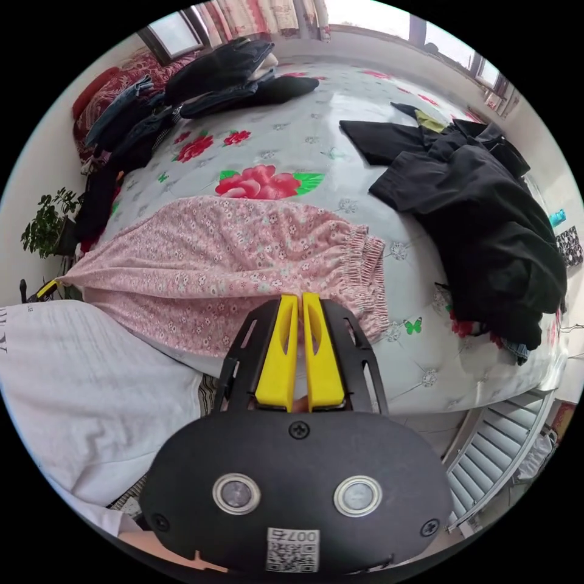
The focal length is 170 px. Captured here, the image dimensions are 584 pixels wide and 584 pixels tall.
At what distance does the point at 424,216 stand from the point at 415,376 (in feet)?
0.938

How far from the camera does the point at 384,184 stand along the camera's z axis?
0.899 feet

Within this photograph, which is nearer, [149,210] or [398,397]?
[398,397]

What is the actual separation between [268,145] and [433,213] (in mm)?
408

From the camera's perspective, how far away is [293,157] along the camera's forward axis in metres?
0.315

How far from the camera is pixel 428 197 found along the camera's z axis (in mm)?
219

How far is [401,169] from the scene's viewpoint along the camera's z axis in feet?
0.894

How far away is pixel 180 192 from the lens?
0.346 metres

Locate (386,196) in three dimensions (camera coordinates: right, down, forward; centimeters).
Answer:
(18.1, -19.8, 27.0)

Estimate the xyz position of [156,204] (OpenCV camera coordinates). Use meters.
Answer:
(-0.399, -0.271, 0.357)

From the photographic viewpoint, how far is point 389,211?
0.899 ft

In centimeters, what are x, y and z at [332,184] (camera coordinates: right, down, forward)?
(7.7, -22.8, 29.4)

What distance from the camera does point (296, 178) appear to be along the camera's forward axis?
30.4cm

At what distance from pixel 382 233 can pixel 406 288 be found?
0.344 feet

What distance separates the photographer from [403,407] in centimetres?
23.2

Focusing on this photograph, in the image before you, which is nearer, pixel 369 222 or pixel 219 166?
pixel 369 222

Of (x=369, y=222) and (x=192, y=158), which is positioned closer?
(x=369, y=222)

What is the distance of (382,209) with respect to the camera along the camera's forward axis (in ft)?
0.904

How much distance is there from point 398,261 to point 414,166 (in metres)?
0.253

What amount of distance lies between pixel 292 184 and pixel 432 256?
0.310 meters

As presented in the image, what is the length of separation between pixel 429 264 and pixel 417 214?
0.098 m
